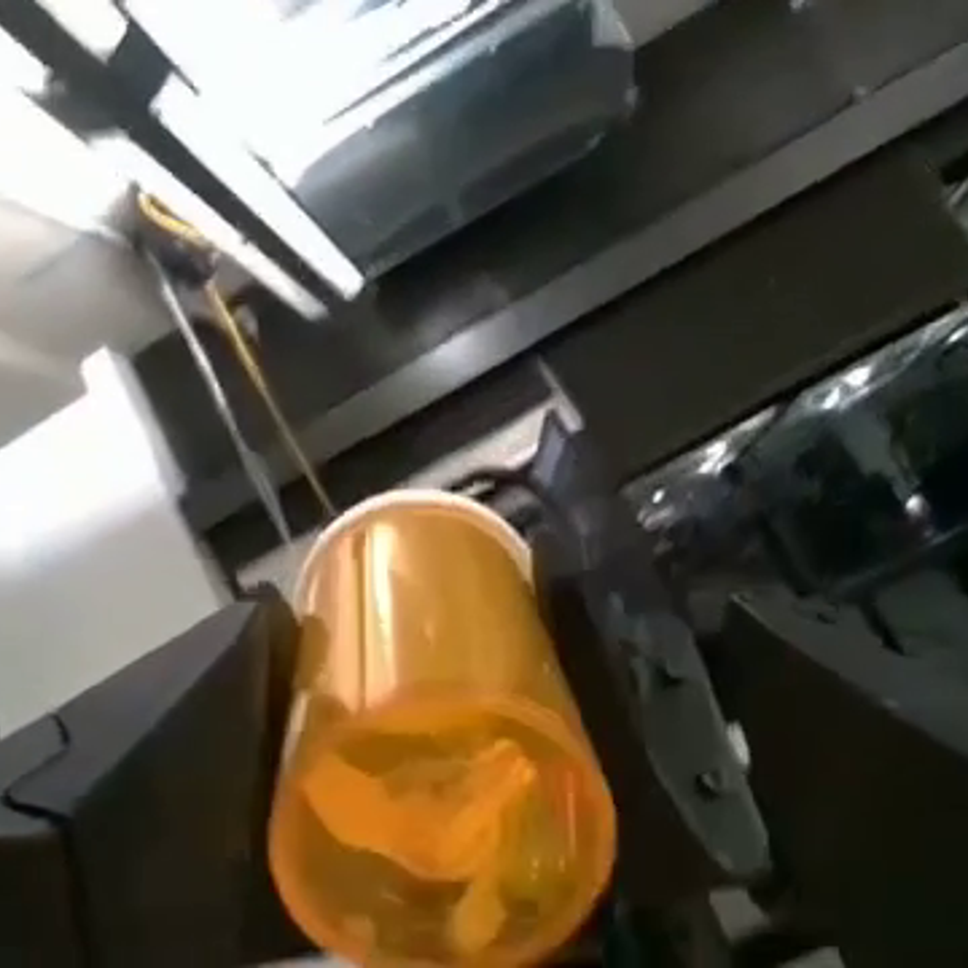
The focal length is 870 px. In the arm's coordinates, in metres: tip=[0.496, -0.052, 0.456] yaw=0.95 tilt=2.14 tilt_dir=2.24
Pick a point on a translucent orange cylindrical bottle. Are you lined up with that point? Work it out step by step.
Translucent orange cylindrical bottle: pixel (423, 740)
Where the gripper would land, going straight down: (586, 800)
Error right in the picture ≈ -0.015 m
Error up in the picture ≈ -0.005 m, after correcting for the viewing angle (in raw pixels, the point is above the landing spot)
Picture right, in the arm's axes = (cos(yaw), sin(yaw)) = (cos(0.95), sin(0.95)) = (0.582, 0.813)
Picture up, in the arm's axes = (-sin(yaw), cos(yaw)) = (-0.813, 0.582)
Move = error right · picture right + error up · picture up = -0.015 · (0.582, 0.813) + (-0.005) · (-0.813, 0.582) = (-0.005, -0.015) m
New position = tip + move = (0.496, -0.052) + (-0.005, -0.015) = (0.491, -0.067) m
Length of the move = √((-0.005)² + (-0.015)²) = 0.016 m
Lined up (within 0.02 m)? 0.016 < 0.02, so yes
